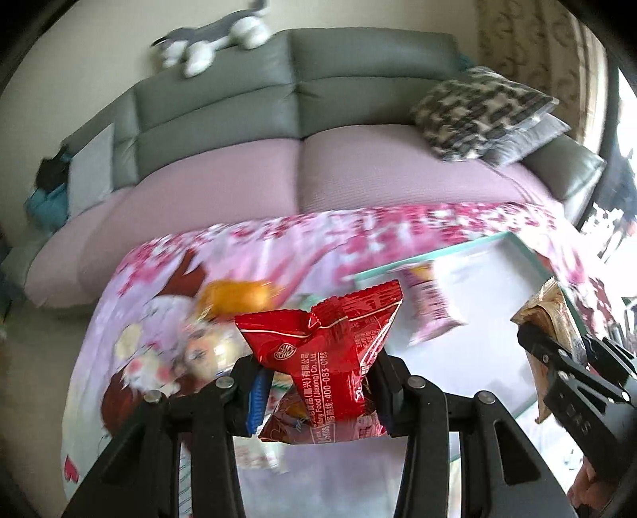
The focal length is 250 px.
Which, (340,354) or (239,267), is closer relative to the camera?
(340,354)

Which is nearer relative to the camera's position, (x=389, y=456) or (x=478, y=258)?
(x=389, y=456)

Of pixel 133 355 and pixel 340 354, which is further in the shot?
pixel 133 355

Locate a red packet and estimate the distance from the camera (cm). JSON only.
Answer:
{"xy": [327, 354], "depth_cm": 8.2}

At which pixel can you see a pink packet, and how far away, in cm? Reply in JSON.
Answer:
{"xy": [431, 307], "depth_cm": 23.6}

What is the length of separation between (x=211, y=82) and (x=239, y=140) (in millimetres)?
320

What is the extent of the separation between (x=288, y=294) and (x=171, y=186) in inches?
24.19

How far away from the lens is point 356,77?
73.3 cm

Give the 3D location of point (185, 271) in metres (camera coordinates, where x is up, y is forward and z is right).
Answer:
(0.005, 0.359, -0.215)

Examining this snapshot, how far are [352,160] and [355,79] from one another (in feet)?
1.68

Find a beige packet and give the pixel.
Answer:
(549, 314)

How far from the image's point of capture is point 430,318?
23.2cm

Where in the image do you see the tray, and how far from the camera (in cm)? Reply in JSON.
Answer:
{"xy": [487, 299], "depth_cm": 27.0}

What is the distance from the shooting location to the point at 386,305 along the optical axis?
9.6 cm

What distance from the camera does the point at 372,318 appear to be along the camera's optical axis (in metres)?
0.09

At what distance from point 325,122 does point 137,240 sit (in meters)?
0.76

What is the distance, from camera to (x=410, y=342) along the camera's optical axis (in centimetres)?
25.2

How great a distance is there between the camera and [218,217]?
48.3 centimetres

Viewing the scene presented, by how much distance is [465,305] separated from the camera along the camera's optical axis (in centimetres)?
27.0

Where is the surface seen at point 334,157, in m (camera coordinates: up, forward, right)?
(0.307, 0.593, 0.044)

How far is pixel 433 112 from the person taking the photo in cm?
52.2
